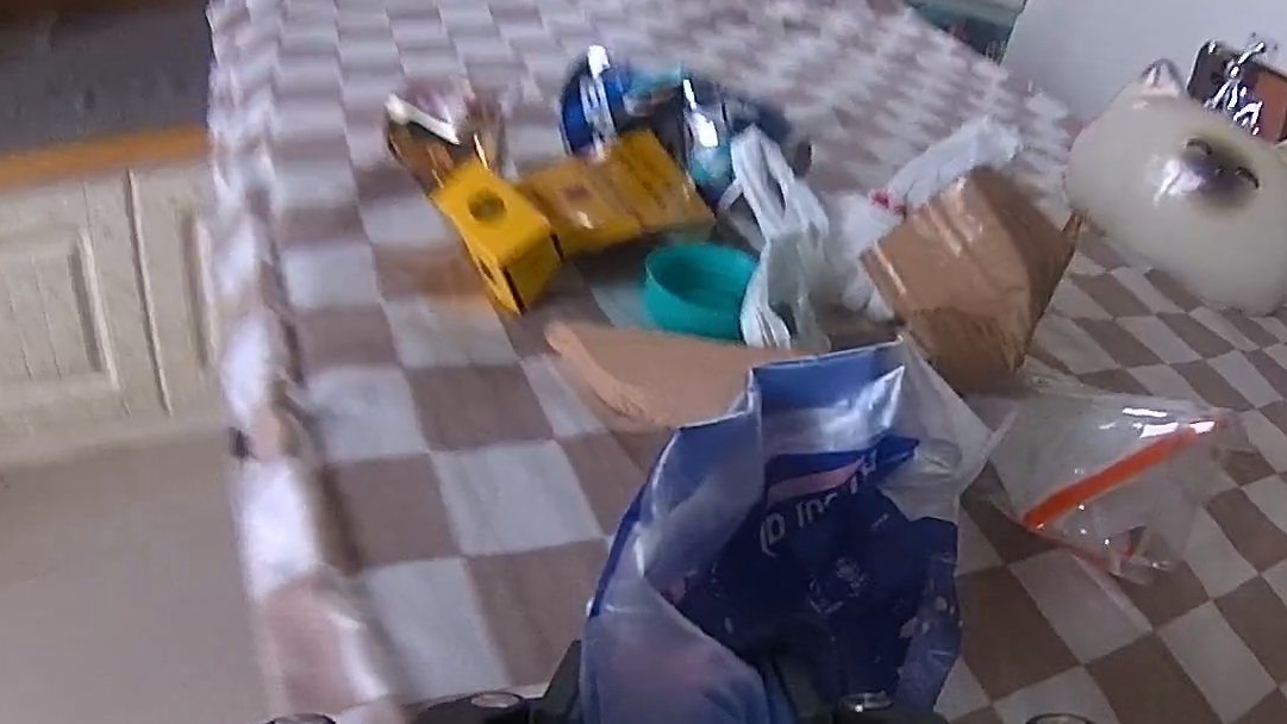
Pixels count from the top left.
If a lidar swept both from the same distance, which of the white cat-shaped ornament or the yellow box at (503,230) would it hit with fewer beams? -> The yellow box
Suppose a gap were cut just big enough for the white cat-shaped ornament to drop through. Could the yellow box at (503,230) be dropped through it? -> Yes
Suppose a camera move to centre the white cat-shaped ornament is too small. Which side of centre will the white cat-shaped ornament still be on, right or left? -> Right
